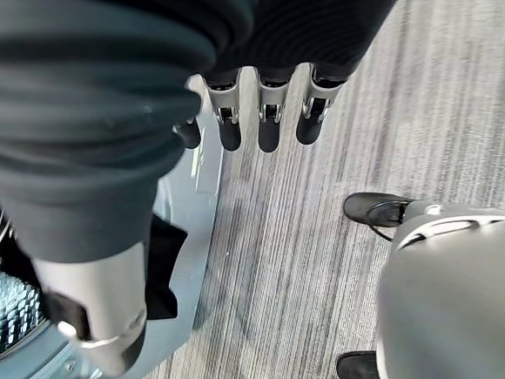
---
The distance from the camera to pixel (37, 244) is 6.2 cm.
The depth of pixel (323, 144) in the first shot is 57.9 cm.
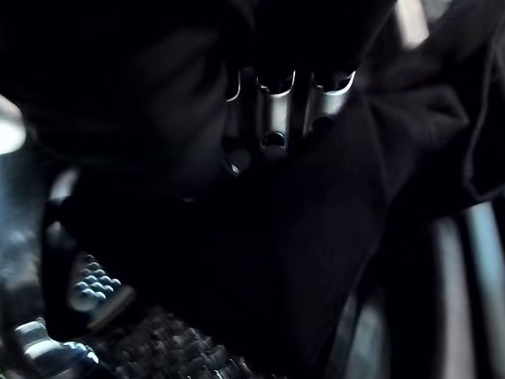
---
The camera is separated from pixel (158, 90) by 7.6 cm.
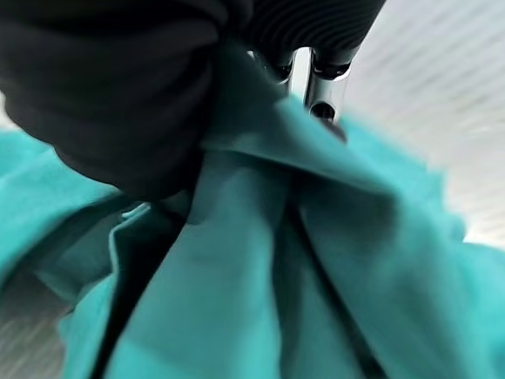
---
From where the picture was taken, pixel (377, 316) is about 8.8 cm away.
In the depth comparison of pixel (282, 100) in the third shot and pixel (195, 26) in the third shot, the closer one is pixel (195, 26) in the third shot.
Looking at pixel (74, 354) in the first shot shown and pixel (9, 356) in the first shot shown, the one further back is pixel (74, 354) in the first shot shown.
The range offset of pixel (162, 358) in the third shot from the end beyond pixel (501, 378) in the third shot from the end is 39.5 cm.
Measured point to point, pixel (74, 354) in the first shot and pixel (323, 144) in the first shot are 55.2 cm apart.
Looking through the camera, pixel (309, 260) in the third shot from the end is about 57.8 cm away.
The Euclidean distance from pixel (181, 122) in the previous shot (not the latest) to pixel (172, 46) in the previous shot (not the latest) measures 2.3 cm.
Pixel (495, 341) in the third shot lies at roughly 10.0 cm from the camera.
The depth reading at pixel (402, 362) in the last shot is 8.8 cm.
